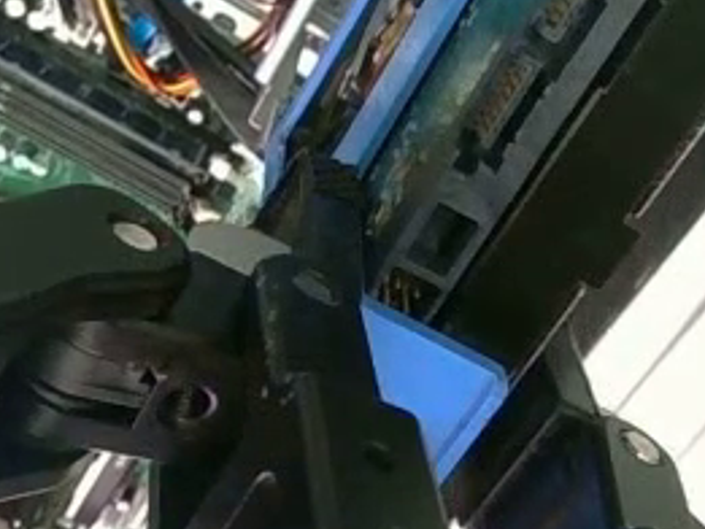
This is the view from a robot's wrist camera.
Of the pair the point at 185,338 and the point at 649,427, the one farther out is the point at 649,427.
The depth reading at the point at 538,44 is 12 centimeters.
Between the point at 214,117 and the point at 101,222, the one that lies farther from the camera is the point at 214,117.
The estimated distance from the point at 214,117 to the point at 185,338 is 30 centimeters.
